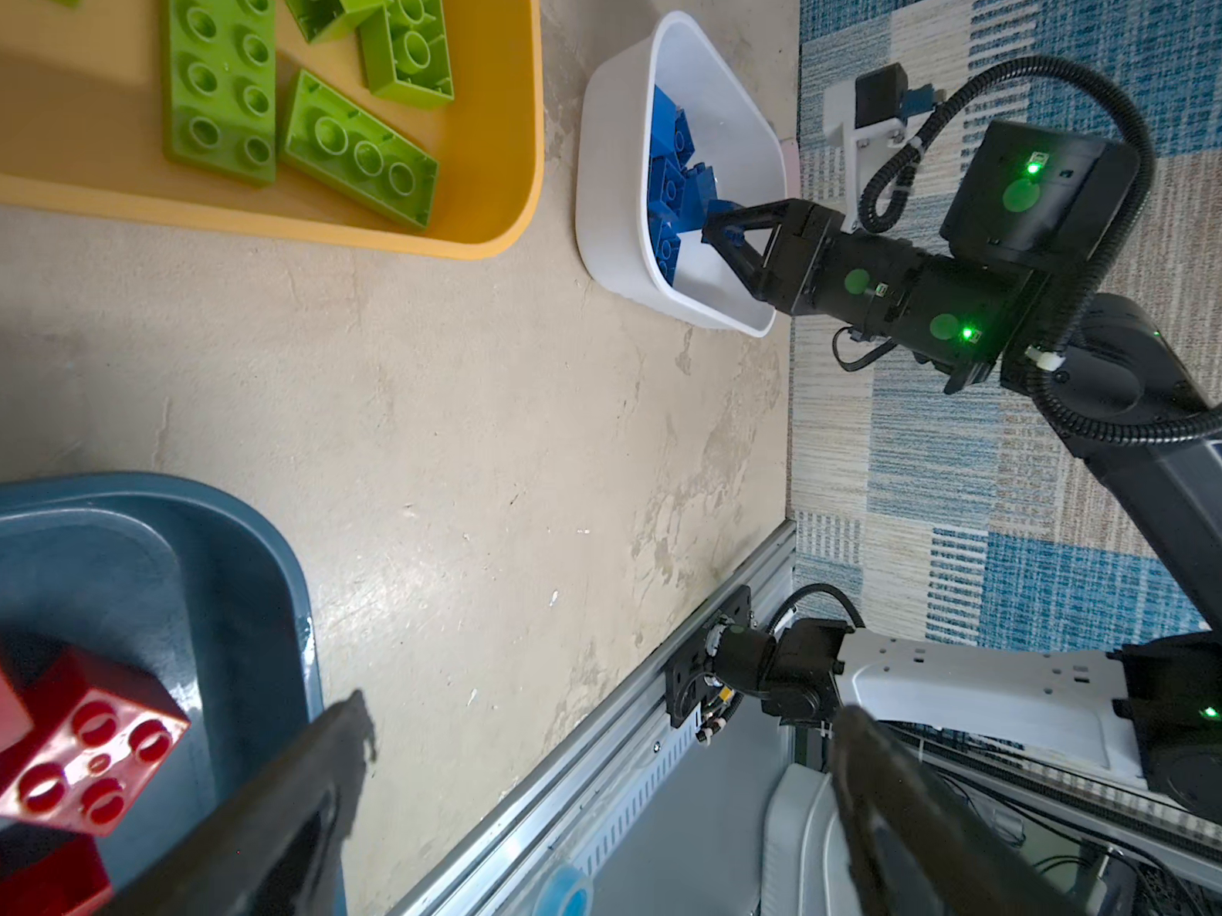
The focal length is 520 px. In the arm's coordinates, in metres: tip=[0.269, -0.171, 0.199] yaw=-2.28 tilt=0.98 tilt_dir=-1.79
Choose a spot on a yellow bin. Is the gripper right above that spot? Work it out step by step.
Yellow bin: at (24, 84)
Going straight down, the gripper lands at: (319, 594)
Offset right in the image ≈ -0.052 m
Offset up in the image ≈ 0.144 m
Image right, in the arm's axes = (cos(yaw), sin(yaw)) = (cos(-2.28), sin(-2.28)) = (-0.651, -0.759)
Image up, in the arm's axes = (-sin(yaw), cos(yaw)) = (0.759, -0.651)
Move = offset right * image right + offset up * image up = -0.052 * (-0.651, -0.759) + 0.144 * (0.759, -0.651) = (0.143, -0.054) m
New position = tip + move = (0.269, -0.171) + (0.143, -0.054) = (0.412, -0.225) m
Distance to move = sqrt(0.143^2 + (-0.054)^2) = 0.153 m
Lined up (within 0.02 m)? 0.153 >= 0.02, so no
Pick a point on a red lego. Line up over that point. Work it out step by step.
Red lego: at (70, 775)
Going straight down, the gripper lands at: (319, 594)
Offset right in the image ≈ -0.055 m
Offset up in the image ≈ -0.039 m
Image right, in the arm's axes = (cos(yaw), sin(yaw)) = (cos(-2.28), sin(-2.28)) = (-0.651, -0.759)
Image up, in the arm's axes = (-sin(yaw), cos(yaw)) = (0.759, -0.651)
Move = offset right * image right + offset up * image up = -0.055 * (-0.651, -0.759) + (-0.039) * (0.759, -0.651) = (0.006, 0.067) m
New position = tip + move = (0.269, -0.171) + (0.006, 0.067) = (0.275, -0.104) m
Distance to move = sqrt(0.006^2 + 0.067^2) = 0.067 m
Lined up before moving (within 0.02 m)? 0.067 >= 0.02, so no
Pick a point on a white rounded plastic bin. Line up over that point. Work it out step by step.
White rounded plastic bin: at (672, 62)
Going straight down, the gripper lands at: (319, 594)
Offset right in the image ≈ 0.243 m
Offset up in the image ≈ 0.272 m
Image right, in the arm's axes = (cos(yaw), sin(yaw)) = (cos(-2.28), sin(-2.28)) = (-0.651, -0.759)
Image up, in the arm's axes = (-sin(yaw), cos(yaw)) = (0.759, -0.651)
Move = offset right * image right + offset up * image up = 0.243 * (-0.651, -0.759) + 0.272 * (0.759, -0.651) = (0.048, -0.362) m
New position = tip + move = (0.269, -0.171) + (0.048, -0.362) = (0.317, -0.533) m
Distance to move = sqrt(0.048^2 + (-0.362)^2) = 0.365 m
Lined up before moving (within 0.02 m)? 0.365 >= 0.02, so no
